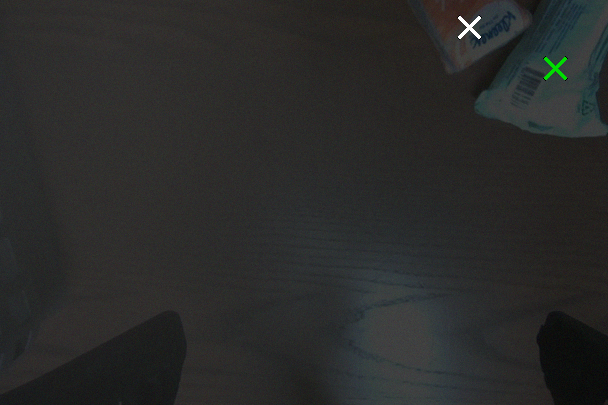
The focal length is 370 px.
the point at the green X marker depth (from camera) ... 209 millimetres.
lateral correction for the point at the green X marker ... Right.
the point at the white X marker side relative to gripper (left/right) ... Right.
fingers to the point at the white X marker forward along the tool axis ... 160 millimetres.
